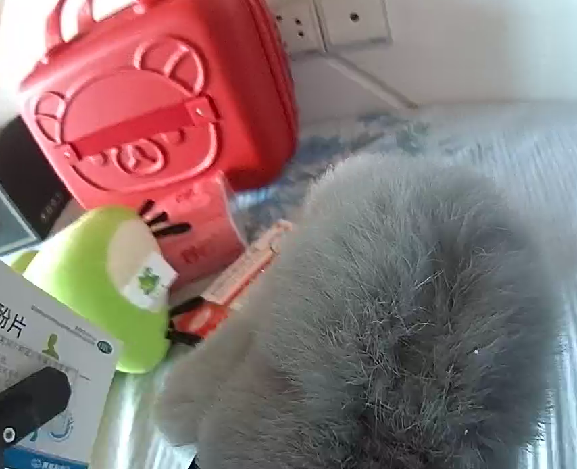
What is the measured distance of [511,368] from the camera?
0.074m

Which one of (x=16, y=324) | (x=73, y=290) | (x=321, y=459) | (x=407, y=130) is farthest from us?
(x=407, y=130)

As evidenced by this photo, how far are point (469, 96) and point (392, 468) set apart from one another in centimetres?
52.9

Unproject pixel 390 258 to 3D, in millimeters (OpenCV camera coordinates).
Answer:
(20, 5, 81)

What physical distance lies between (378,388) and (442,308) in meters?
0.020

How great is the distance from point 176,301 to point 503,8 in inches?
19.31

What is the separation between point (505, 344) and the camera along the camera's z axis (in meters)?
0.075

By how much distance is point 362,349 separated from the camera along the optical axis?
77mm

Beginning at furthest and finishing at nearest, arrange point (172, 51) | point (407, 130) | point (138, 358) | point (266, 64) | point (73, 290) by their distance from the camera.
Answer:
1. point (407, 130)
2. point (266, 64)
3. point (172, 51)
4. point (138, 358)
5. point (73, 290)

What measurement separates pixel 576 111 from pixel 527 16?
0.140m

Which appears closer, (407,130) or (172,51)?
(172,51)

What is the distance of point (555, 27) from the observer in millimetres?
401

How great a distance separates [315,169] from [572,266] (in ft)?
0.940

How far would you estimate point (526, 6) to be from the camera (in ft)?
1.293

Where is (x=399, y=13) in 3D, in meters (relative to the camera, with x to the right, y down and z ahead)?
(0.121, -0.272, 0.440)

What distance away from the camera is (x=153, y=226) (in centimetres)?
35.4

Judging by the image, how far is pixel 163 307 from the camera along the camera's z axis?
0.974 feet

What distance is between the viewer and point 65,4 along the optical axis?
33.8 centimetres

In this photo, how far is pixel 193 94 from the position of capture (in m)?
0.360

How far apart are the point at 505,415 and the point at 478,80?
51.2cm

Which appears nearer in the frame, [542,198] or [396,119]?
[542,198]

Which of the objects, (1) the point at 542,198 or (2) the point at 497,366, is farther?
(1) the point at 542,198

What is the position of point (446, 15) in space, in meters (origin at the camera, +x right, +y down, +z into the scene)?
(0.176, -0.273, 0.430)
